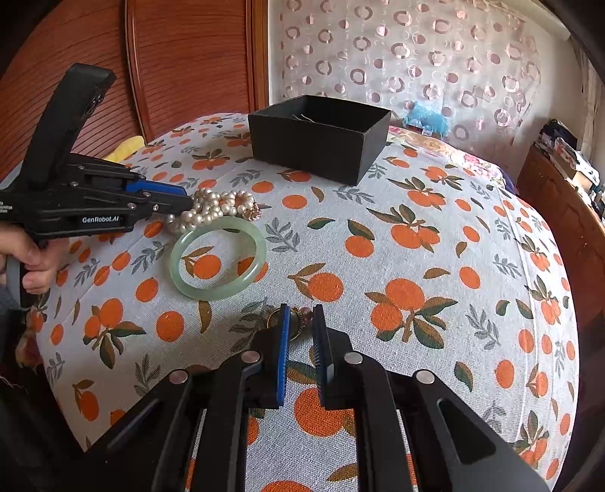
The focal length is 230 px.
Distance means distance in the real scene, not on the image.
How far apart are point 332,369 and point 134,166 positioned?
384mm

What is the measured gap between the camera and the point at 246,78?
1009 millimetres

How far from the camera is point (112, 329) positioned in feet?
0.383

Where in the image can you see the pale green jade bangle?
[217, 260]

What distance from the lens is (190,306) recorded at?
13.3 centimetres

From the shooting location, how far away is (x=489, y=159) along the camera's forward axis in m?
1.357

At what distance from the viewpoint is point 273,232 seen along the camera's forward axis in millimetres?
174

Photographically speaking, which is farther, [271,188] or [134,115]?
[134,115]

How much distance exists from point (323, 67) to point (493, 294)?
2.194m

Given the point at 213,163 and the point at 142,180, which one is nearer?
the point at 142,180

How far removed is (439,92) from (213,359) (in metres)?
2.141

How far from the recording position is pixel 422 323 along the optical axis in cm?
12.5

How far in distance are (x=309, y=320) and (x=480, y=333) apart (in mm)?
117

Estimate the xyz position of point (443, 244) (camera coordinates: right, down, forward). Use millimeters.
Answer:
(118, -9, 168)

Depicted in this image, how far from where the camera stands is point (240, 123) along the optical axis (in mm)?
356

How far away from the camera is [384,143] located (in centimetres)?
26.5

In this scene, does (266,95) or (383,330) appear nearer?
(383,330)

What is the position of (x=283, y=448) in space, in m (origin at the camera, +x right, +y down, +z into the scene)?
(-0.009, 0.093, 0.083)

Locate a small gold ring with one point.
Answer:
(298, 320)
